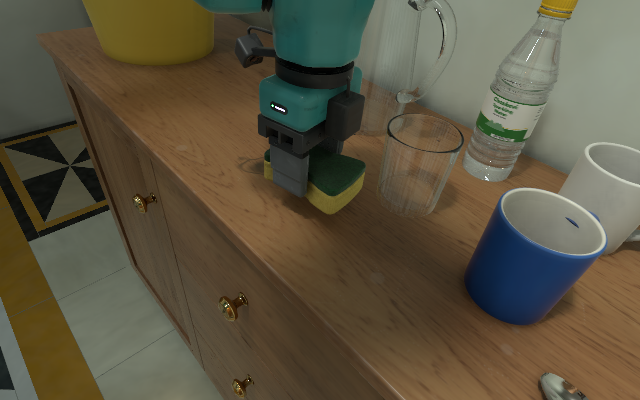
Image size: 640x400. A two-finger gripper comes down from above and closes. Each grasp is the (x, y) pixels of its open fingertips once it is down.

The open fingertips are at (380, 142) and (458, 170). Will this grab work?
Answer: Yes

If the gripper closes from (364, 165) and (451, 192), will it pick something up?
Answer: No

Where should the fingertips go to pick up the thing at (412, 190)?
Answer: [[378, 145], [460, 166]]

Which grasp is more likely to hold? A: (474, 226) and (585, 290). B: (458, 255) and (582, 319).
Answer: A

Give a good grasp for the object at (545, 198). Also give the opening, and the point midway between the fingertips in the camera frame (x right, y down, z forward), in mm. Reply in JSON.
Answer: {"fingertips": [[483, 217], [592, 276]], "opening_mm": 90, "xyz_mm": [179, 38, 313]}

